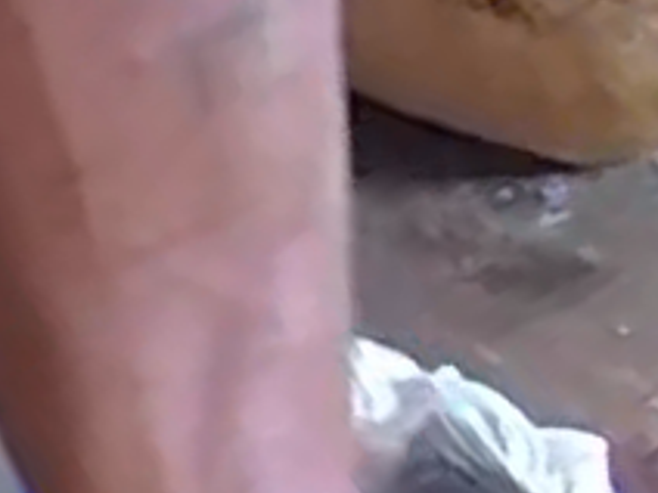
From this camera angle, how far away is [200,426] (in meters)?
0.338

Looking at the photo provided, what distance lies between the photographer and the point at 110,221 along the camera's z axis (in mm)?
319

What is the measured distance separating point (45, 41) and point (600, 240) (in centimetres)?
61.2

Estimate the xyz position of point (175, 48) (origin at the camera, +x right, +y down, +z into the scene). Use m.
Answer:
(-0.023, -0.030, 0.313)

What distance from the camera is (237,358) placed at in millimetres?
338

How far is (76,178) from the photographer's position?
12.45 inches

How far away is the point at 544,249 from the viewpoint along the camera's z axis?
35.31 inches

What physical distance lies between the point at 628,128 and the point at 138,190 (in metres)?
0.566

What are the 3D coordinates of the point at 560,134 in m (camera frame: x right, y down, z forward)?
(0.100, -0.049, 0.878)

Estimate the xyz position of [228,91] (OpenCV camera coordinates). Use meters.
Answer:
(-0.015, -0.024, 0.318)

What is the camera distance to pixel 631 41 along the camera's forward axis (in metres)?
0.803

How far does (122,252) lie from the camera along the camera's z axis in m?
0.322

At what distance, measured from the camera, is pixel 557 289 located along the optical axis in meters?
0.876

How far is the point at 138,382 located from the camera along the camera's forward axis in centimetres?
33.2
